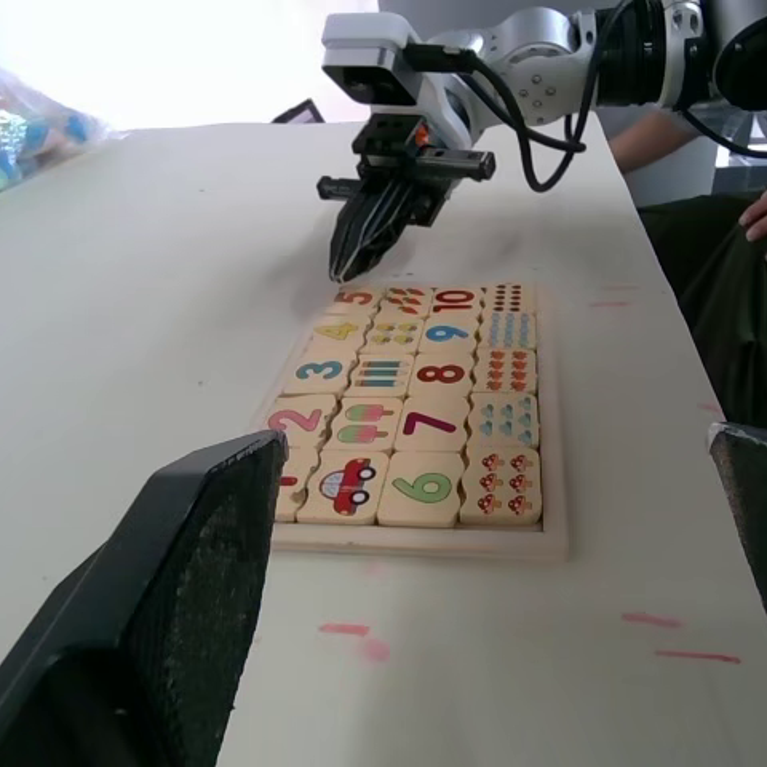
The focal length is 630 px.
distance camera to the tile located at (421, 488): 22.7 cm
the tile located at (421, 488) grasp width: 2.6 cm
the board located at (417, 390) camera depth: 27.7 cm
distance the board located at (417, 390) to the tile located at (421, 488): 6.1 cm
